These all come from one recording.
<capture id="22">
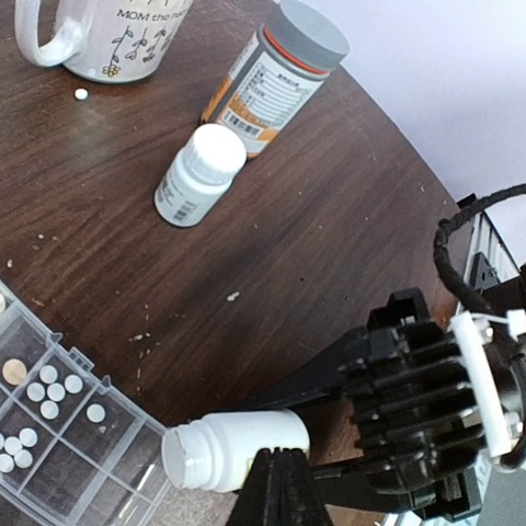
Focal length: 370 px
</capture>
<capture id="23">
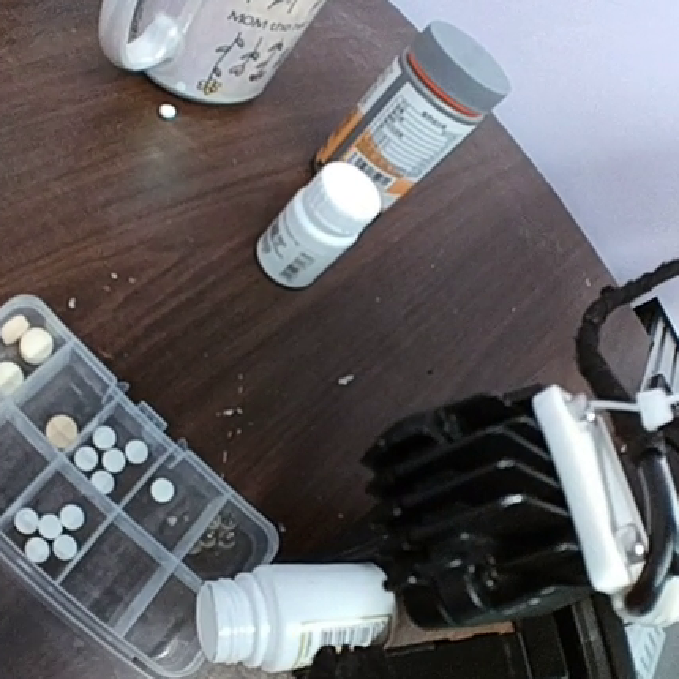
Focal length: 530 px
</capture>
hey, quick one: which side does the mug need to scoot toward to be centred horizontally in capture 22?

Right.

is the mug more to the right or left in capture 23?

Left.

